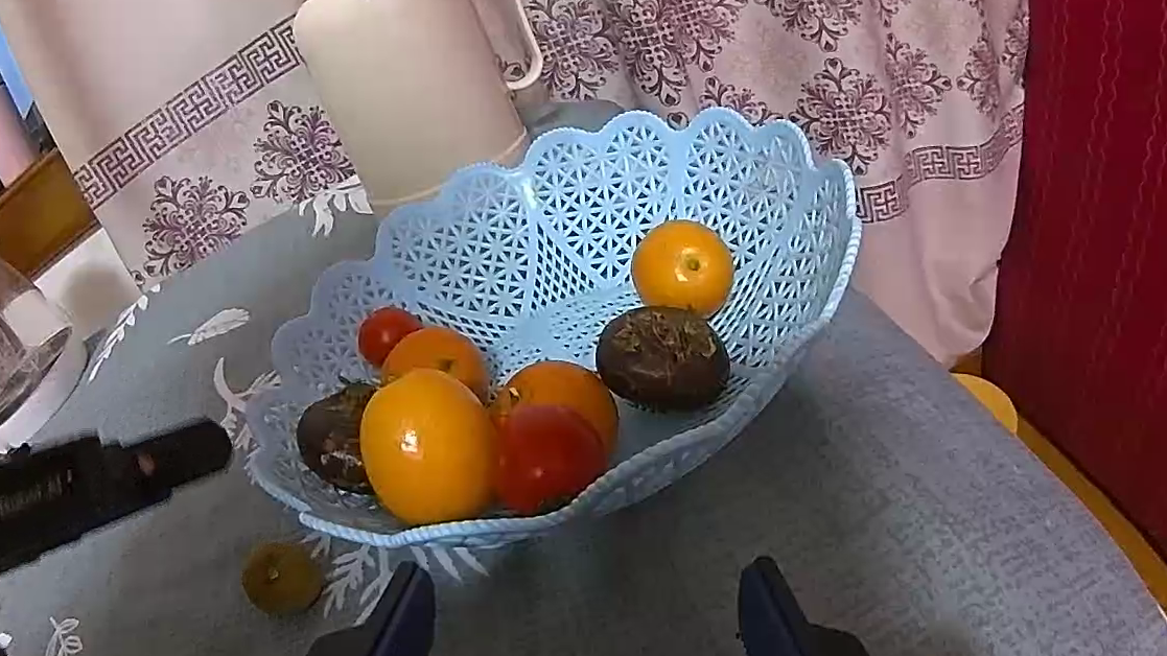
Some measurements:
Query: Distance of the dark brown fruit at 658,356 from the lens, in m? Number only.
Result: 0.19
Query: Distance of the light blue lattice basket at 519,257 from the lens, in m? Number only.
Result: 0.29
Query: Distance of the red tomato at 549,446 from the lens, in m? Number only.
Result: 0.15
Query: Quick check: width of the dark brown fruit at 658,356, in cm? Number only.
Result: 4
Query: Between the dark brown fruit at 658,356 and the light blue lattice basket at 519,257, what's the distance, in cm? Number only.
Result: 12
